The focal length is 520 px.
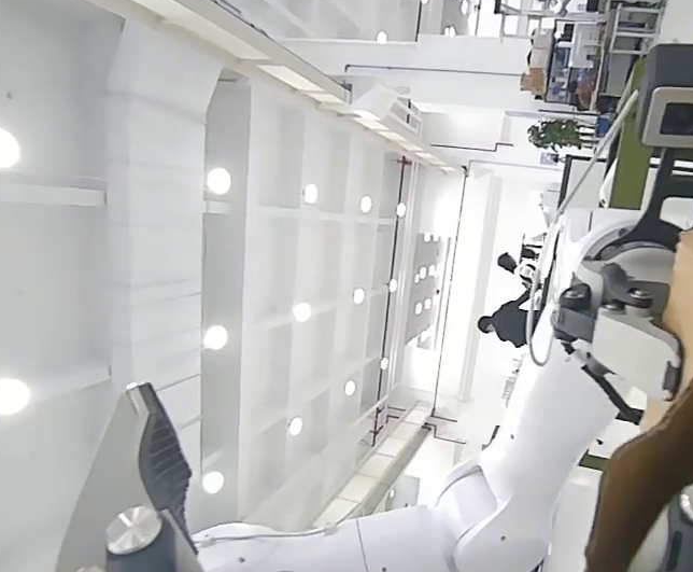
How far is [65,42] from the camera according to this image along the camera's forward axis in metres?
4.185

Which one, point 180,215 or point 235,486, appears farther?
point 235,486

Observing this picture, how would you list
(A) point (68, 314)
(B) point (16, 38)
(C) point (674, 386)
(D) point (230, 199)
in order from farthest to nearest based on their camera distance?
(D) point (230, 199) → (A) point (68, 314) → (B) point (16, 38) → (C) point (674, 386)

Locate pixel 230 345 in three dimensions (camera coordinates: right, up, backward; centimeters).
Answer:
(-114.6, -58.9, -530.8)

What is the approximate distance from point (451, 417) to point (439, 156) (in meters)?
3.445

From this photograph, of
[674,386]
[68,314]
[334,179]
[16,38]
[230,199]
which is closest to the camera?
[674,386]

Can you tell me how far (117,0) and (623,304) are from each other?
475.4cm

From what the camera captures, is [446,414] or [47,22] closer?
[47,22]

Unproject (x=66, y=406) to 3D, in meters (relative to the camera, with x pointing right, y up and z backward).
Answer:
(-2.202, -0.954, -4.336)

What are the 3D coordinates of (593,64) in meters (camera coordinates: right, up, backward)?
(2.337, 2.165, -4.852)

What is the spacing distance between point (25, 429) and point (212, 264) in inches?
81.73

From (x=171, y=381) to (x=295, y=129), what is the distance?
288.9 cm

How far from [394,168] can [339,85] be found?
191.0 centimetres

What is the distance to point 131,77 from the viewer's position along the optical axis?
424.1cm

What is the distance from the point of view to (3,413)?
13.075 ft

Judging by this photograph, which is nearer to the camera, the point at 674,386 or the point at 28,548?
the point at 674,386

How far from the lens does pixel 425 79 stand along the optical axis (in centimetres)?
564.5

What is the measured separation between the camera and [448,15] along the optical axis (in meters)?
7.157

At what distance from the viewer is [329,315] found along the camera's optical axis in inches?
256.73

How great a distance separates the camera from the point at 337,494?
6.414 metres

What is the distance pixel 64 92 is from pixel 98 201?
788 mm

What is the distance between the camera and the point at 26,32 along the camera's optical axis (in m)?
3.981

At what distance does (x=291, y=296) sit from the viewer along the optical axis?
233.97 inches
